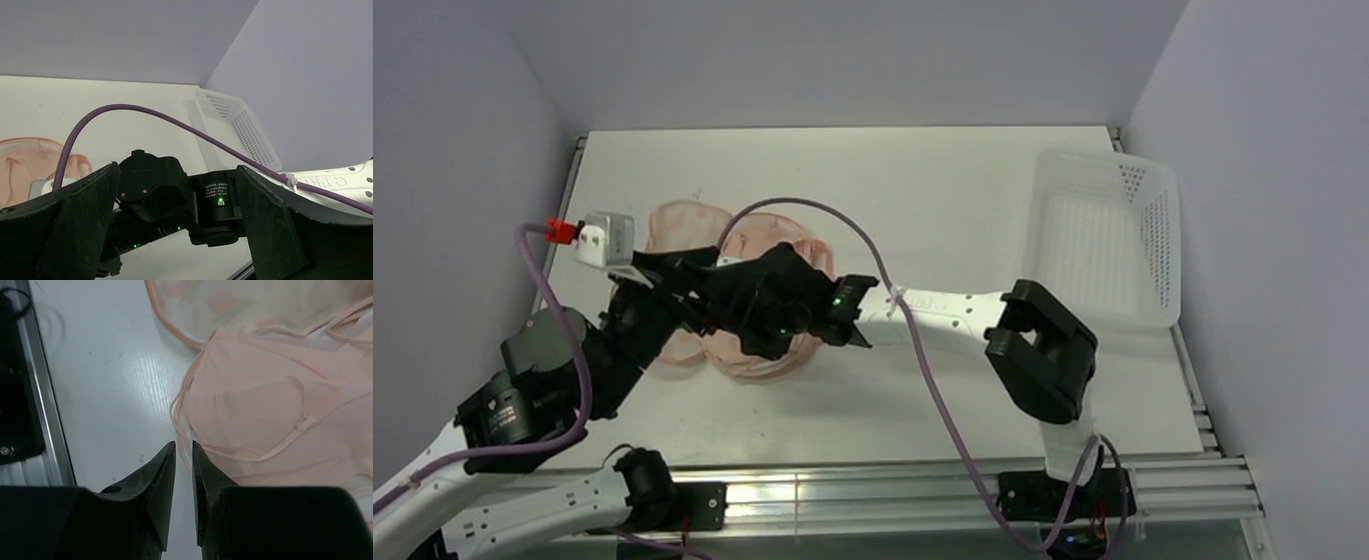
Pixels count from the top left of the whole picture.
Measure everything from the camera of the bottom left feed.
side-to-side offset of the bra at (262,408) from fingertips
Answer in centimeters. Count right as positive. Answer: 6.2
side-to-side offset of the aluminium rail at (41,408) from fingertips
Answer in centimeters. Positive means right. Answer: -16.9
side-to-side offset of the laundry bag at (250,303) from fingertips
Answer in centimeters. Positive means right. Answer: 6.3
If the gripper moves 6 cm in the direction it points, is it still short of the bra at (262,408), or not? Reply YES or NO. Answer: NO
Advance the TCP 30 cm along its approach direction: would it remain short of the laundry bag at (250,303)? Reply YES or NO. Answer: NO
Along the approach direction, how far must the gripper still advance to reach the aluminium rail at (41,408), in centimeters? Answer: 9.5
